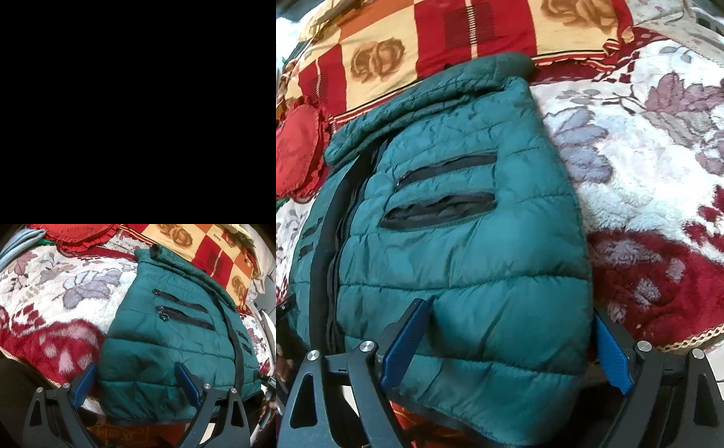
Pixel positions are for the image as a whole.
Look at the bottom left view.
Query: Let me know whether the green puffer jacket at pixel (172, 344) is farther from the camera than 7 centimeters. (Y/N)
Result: Y
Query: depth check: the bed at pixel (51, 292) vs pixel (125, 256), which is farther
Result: pixel (125, 256)
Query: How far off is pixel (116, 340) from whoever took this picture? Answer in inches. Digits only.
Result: 4.4
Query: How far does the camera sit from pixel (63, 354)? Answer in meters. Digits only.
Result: 0.112
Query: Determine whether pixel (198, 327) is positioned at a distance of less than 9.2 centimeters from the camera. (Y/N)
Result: N
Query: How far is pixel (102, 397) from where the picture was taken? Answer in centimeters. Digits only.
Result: 9.0
